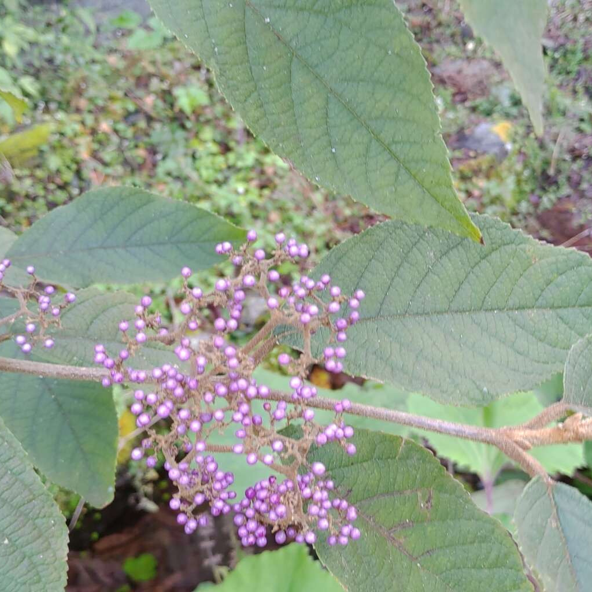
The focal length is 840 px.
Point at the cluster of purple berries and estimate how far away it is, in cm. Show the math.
Location: (241, 399)
Edges: (222, 243), (262, 546)
Span in pixels = sqrt((262 - 222)**2 + (546 - 243)**2) = 306 px
Actual span ~ 8.7 cm
Distance = focal length * actual span / span in pixels = 840 * 8.7 / 306 = 23.9 cm
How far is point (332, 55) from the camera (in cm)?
17.9
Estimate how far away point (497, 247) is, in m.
0.26
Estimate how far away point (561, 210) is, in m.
1.14
